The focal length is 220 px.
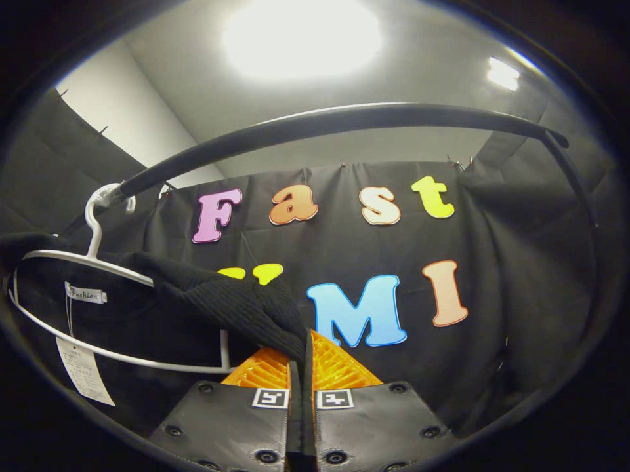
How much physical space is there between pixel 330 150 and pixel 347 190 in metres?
1.57

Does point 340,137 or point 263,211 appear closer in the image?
point 263,211

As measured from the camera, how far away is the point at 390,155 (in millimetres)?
2273

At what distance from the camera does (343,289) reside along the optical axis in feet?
2.27

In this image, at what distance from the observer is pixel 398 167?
3.200ft

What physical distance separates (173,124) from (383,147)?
237.0 cm

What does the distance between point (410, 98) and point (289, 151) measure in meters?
1.49

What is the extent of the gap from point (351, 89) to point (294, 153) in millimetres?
1111

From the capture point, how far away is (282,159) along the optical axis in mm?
2350

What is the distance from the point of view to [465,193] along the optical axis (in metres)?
0.81

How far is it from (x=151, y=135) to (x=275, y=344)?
7.488 feet

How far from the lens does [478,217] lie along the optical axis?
71.8 cm

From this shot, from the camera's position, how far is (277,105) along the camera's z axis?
1.58 meters

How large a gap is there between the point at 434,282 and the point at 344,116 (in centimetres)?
73.8

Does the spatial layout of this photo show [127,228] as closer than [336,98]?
Yes

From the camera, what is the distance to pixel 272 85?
4.379 ft

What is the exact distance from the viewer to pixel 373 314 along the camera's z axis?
62.9 centimetres

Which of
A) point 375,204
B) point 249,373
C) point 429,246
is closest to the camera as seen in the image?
point 249,373

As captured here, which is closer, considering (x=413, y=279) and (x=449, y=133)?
(x=413, y=279)

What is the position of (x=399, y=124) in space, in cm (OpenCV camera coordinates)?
(4.6, -6.8, 9.1)

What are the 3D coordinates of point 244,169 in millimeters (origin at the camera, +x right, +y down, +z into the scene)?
(-884, -966, 2438)

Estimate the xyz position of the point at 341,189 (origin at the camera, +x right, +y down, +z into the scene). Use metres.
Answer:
(0.123, -0.241, 0.940)

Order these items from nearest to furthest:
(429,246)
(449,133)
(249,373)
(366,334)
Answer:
1. (249,373)
2. (366,334)
3. (429,246)
4. (449,133)
